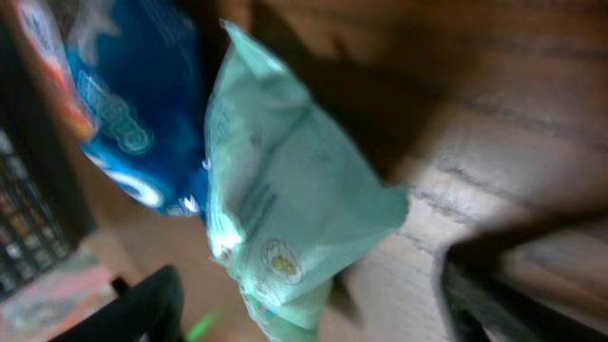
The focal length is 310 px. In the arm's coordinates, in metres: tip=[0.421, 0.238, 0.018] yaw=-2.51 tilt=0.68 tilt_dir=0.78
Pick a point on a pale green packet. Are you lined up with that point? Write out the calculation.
Pale green packet: at (284, 209)
Spot straight below the gripper: (300, 282)
Gap right in the image ≈ -0.005 m
Gap up in the image ≈ 0.027 m
Image right, in the arm's axes = (cos(yaw), sin(yaw)) = (cos(-2.51), sin(-2.51)) = (-0.807, -0.590)
Image up, in the arm's axes = (-sin(yaw), cos(yaw)) = (0.590, -0.807)
Move = gap right * image right + gap up * image up = -0.005 * (-0.807, -0.590) + 0.027 * (0.590, -0.807) = (0.020, -0.019) m
New position = tip + move = (0.421, 0.238) + (0.020, -0.019) = (0.441, 0.219) m
Length of the move = sqrt(0.020^2 + (-0.019)^2) = 0.028 m
Lined up (within 0.02 m)? 0.028 >= 0.02, so no
